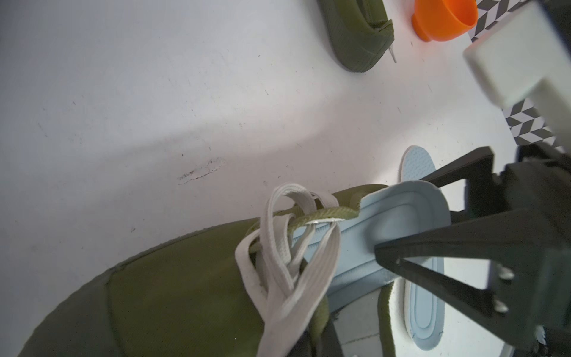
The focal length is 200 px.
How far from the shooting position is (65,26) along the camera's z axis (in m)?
0.157

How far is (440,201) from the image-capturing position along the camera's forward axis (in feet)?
0.449

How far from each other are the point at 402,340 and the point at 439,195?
19.5 centimetres

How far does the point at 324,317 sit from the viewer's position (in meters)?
0.075

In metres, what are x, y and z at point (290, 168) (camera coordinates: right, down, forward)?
(-0.005, -0.016, 0.214)

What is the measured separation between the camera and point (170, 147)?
171 millimetres

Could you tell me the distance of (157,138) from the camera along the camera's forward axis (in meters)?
0.168

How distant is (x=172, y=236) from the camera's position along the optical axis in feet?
0.527

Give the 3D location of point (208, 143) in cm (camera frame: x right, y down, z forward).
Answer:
(-8.0, -3.6, 18.4)

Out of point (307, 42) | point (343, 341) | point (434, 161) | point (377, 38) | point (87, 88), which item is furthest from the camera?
point (434, 161)

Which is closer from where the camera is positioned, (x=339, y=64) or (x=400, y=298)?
(x=400, y=298)

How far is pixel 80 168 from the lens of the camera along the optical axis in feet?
0.478

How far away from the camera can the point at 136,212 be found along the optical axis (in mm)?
154

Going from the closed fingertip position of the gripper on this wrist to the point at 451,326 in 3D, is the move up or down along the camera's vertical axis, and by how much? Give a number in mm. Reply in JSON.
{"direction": "down", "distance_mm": 132}

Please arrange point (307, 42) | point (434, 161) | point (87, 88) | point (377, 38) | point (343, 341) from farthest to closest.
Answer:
point (434, 161), point (307, 42), point (377, 38), point (87, 88), point (343, 341)

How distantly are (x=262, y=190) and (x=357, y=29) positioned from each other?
201 mm

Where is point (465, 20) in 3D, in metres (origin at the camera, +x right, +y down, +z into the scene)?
(0.290, -0.264, 0.339)

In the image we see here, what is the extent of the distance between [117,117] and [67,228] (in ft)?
0.271

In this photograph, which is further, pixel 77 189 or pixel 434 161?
pixel 434 161

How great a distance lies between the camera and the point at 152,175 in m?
0.162

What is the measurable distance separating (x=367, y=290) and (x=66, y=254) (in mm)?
207

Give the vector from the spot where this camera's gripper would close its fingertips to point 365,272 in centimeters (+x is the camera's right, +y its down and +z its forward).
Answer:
(4.9, 0.7, 4.6)

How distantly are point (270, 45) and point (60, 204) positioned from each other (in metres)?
0.231

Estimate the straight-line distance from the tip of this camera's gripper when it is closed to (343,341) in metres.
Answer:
0.061

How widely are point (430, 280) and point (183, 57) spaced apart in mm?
261

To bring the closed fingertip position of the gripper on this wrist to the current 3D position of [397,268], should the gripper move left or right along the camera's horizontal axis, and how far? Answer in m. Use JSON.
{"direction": "right", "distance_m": 0.067}

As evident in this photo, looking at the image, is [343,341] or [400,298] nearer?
[343,341]
